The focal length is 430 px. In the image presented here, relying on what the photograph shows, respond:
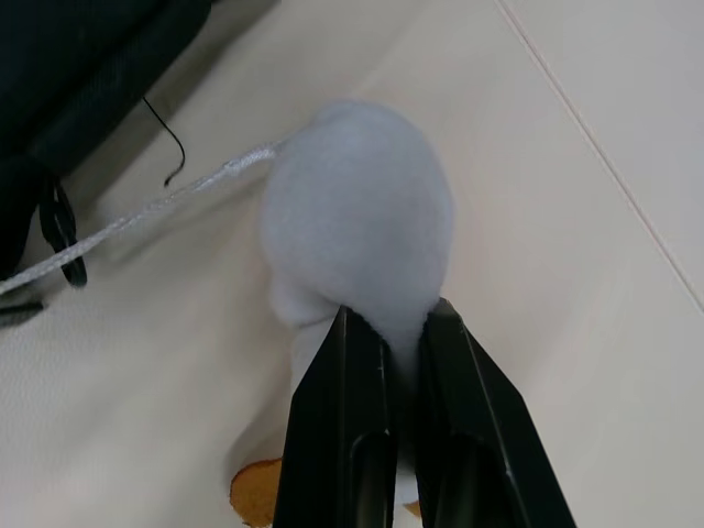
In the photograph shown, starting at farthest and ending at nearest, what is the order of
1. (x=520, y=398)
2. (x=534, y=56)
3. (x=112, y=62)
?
(x=534, y=56) → (x=112, y=62) → (x=520, y=398)

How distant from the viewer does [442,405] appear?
6.3cm

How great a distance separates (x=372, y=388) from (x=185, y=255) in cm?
6.2

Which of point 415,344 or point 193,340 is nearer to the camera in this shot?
point 415,344

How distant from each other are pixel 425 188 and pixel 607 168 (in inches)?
5.16

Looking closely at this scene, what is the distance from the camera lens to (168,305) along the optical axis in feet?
0.343

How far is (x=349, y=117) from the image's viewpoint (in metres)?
0.088

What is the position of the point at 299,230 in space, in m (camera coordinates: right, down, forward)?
(-0.010, -0.006, 0.082)

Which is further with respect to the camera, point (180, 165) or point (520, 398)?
point (180, 165)

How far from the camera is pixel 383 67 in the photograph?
5.18 inches

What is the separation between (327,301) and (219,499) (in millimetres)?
62

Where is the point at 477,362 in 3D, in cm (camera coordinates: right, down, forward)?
(2.0, 1.6, 6.8)

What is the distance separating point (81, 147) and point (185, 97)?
2.6cm

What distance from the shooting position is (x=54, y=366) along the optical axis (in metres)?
0.097

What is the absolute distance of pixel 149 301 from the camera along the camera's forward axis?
0.104m

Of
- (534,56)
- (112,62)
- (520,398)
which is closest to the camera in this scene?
(520,398)

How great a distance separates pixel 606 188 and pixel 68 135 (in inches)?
7.07

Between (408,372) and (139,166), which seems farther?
(139,166)

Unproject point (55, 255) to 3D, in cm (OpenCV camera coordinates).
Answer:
(-6.6, -0.2, 9.8)

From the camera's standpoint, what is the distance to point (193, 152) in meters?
0.104

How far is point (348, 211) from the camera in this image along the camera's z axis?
0.078 metres

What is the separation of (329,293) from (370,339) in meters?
0.015

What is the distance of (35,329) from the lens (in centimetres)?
9.6
